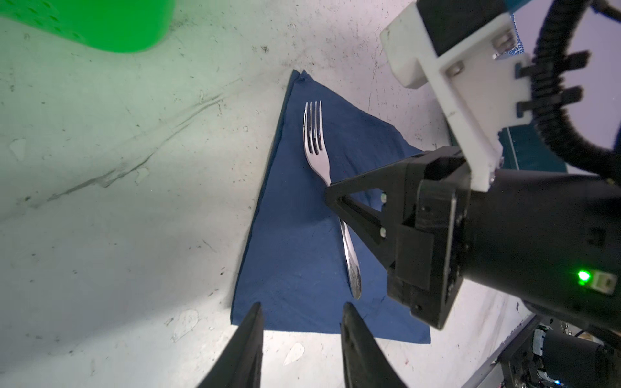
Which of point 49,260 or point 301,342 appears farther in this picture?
point 301,342

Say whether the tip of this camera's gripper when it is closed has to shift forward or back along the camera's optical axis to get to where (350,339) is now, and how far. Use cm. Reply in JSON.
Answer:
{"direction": "back", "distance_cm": 1.8}

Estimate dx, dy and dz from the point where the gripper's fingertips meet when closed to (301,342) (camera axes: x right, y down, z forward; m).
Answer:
(-0.002, 0.062, 0.080)

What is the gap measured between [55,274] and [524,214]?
0.751 feet

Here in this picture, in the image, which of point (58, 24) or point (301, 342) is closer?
point (58, 24)

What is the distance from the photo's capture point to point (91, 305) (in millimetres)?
122

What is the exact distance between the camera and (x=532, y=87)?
0.092 metres

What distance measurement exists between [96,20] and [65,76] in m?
0.049

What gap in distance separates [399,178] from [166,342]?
0.167 meters

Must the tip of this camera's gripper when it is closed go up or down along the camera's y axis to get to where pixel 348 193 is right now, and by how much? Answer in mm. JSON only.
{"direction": "up", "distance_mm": 49}

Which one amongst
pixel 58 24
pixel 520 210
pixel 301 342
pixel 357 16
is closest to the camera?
pixel 520 210

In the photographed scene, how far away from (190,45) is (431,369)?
1.197 ft

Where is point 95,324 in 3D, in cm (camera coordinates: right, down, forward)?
(-11.8, 7.0, 12.2)

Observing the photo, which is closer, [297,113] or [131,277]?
[131,277]

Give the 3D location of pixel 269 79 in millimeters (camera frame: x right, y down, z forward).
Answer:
(-31, -91, 189)

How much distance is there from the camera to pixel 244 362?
0.065 m

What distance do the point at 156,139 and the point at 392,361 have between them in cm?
27.1

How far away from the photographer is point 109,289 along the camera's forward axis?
12.7 centimetres

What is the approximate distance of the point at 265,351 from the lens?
0.161m

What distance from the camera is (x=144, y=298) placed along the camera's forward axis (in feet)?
0.437

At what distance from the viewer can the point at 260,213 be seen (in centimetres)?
17.0

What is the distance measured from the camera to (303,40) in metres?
0.211

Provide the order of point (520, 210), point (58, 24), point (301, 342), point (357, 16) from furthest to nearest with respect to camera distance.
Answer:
1. point (357, 16)
2. point (301, 342)
3. point (58, 24)
4. point (520, 210)

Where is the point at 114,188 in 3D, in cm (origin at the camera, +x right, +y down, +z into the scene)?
(-11.6, -0.1, 13.3)

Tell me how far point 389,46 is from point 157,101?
0.150 meters

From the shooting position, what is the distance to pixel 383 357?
6.5cm

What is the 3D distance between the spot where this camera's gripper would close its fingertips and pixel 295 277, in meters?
0.082
